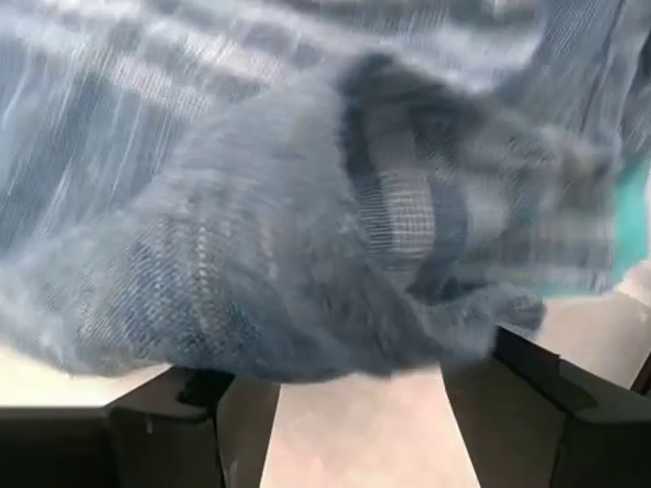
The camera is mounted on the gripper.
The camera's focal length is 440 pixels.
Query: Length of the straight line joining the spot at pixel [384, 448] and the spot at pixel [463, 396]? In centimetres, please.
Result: Around 13.5 cm.
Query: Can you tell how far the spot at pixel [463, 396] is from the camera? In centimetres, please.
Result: The spot at pixel [463, 396] sits about 9.0 cm away.
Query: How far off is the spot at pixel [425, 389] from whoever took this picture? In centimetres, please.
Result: About 21.0 cm from the camera.
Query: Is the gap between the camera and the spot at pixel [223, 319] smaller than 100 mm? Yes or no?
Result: Yes
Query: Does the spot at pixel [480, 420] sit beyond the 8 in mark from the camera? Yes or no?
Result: No
